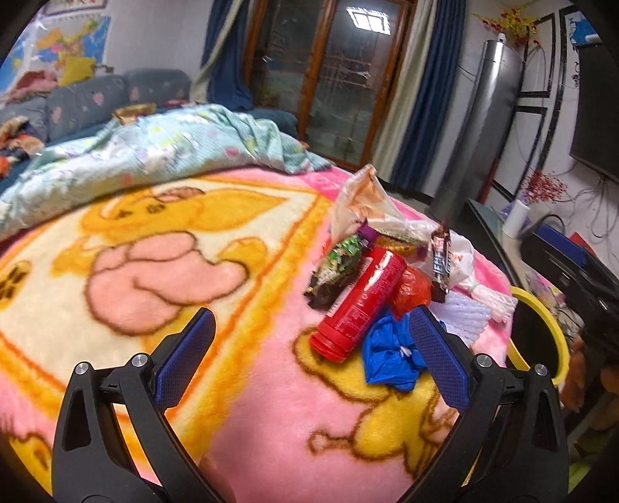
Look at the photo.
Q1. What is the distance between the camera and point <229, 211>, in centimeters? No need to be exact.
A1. From where the picture was taken, point <229, 211> is about 32 centimeters away.

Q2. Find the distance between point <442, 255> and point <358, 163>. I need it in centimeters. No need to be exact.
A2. The real-world distance between point <442, 255> and point <358, 163> is approximately 242 centimeters.

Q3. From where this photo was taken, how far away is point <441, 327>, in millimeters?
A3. Along the camera's viewing axis, point <441, 327> is 87 millimeters out.

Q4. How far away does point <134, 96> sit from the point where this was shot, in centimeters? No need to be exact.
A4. In camera coordinates, point <134, 96> has a depth of 159 centimeters.

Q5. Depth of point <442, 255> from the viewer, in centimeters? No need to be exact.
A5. From the viewpoint of this photo, point <442, 255> is 20 centimeters away.

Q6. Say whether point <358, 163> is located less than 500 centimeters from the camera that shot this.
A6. yes

